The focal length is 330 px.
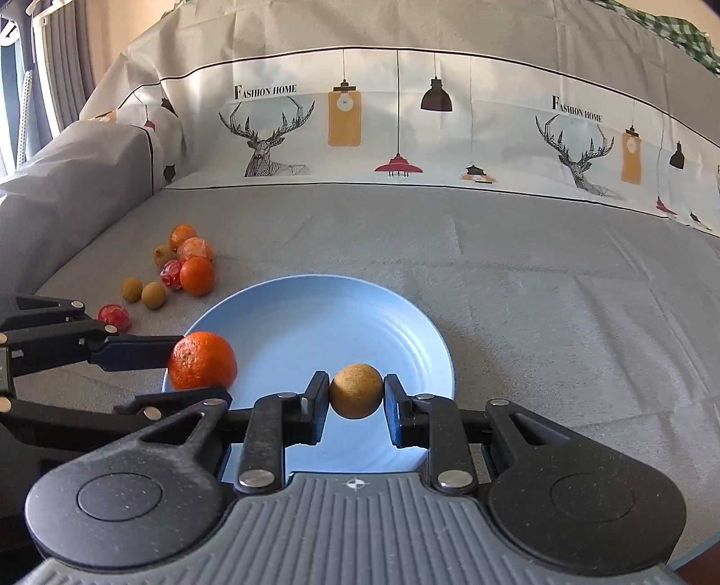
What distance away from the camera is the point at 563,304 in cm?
28.8

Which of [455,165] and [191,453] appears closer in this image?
[191,453]

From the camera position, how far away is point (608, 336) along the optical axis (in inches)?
9.88

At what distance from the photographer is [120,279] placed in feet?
1.101

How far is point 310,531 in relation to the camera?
0.136 ft

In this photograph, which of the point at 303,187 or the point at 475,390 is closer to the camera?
the point at 475,390

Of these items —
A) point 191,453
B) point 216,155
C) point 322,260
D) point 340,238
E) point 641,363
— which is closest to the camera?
point 191,453

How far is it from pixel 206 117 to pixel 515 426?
2.307ft

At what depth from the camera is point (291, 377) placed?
0.236m

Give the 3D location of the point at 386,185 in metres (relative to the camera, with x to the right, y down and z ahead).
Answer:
(0.046, -0.178, 0.493)

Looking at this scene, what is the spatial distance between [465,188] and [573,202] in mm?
196

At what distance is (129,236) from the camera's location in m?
0.402

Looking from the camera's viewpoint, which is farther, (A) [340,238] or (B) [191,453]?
(A) [340,238]

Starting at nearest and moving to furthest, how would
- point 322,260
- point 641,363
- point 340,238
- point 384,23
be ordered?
point 641,363 → point 322,260 → point 340,238 → point 384,23

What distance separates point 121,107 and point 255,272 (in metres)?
0.596

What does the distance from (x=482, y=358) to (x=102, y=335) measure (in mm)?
252

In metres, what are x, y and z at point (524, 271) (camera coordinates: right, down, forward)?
(0.179, -0.033, 0.329)

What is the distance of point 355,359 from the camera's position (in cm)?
24.7

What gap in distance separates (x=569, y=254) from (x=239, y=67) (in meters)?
0.643

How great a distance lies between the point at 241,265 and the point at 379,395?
0.266 m

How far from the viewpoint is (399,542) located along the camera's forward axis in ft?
0.128

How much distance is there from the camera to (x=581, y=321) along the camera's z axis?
268 mm

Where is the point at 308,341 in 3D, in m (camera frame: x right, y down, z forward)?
(-0.038, 0.031, 0.262)
